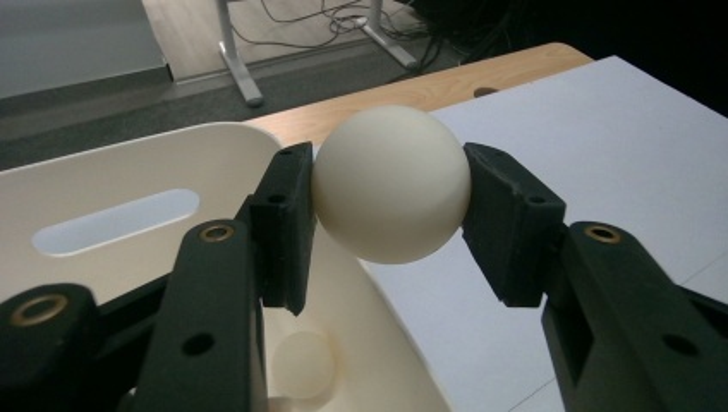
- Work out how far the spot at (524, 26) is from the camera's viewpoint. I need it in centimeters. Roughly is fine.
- ~151 centimeters
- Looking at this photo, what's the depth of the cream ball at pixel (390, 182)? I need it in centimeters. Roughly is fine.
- ~10 centimeters
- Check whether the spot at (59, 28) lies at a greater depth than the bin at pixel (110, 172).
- yes
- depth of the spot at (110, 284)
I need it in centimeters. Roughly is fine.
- ~23 centimeters
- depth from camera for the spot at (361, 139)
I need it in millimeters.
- ~102 millimeters
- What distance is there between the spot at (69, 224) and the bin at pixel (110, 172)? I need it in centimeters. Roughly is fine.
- ~18 centimeters
